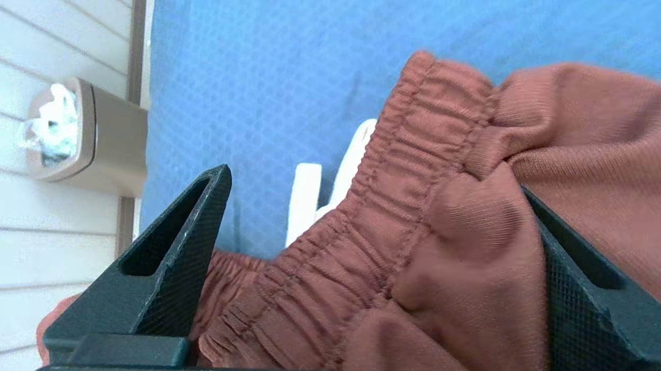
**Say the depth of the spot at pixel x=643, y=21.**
About 141 millimetres

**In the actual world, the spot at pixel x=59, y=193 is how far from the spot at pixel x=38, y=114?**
About 218 millimetres

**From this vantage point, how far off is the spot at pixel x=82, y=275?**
About 946 millimetres

